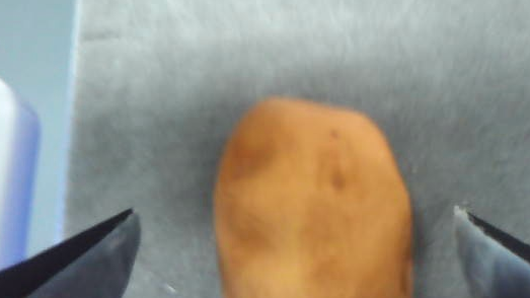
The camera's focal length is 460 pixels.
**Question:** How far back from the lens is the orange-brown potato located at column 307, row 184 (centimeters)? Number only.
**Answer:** 11.9

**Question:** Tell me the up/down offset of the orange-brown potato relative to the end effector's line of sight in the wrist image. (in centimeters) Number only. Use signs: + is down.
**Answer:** -1.7

